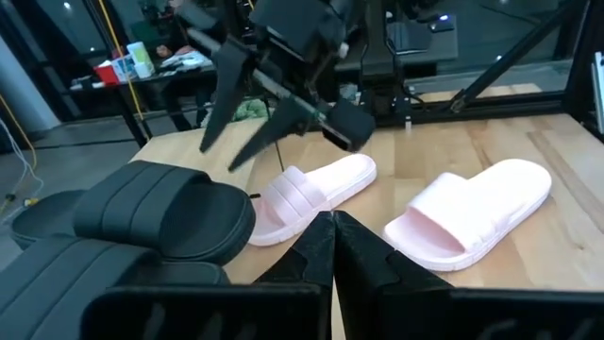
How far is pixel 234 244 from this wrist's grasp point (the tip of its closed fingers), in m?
0.124

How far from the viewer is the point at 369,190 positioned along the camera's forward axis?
511 mm

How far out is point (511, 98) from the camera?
65.1 cm

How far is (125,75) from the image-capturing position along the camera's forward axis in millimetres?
2330

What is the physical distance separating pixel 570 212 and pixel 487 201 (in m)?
0.136

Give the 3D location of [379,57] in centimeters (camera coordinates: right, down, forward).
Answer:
(14.9, -23.1, 60.4)

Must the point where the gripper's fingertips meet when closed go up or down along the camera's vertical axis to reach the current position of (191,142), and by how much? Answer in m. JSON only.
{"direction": "up", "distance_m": 0.065}

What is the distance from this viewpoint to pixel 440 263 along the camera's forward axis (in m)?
0.342

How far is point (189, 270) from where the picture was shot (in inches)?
7.69

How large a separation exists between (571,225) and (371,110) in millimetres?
417

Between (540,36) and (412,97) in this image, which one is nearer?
(540,36)

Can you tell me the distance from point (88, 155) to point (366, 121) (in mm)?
4086

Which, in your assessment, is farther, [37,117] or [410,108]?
[37,117]

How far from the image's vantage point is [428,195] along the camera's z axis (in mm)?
383

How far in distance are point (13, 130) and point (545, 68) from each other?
6.130 metres

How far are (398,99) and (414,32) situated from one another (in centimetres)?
51.0

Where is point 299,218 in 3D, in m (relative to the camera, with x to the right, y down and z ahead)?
(-0.008, 0.066, 0.446)

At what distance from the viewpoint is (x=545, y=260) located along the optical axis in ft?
1.121

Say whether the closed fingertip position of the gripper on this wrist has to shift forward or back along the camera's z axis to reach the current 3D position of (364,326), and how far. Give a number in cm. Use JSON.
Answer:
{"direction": "back", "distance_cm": 4.2}

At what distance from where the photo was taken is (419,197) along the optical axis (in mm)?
389

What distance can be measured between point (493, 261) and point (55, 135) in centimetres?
546.7

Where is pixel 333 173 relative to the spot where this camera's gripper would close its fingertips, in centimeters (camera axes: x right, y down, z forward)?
(3.8, -1.9, 40.2)

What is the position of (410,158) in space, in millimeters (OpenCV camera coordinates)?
(195, -28, 567)

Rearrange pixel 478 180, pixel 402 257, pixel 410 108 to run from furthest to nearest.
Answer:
1. pixel 410 108
2. pixel 478 180
3. pixel 402 257

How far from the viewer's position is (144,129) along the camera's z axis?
301.8 centimetres

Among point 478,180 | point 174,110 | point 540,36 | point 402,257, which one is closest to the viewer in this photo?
point 402,257

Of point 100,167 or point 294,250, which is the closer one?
point 294,250
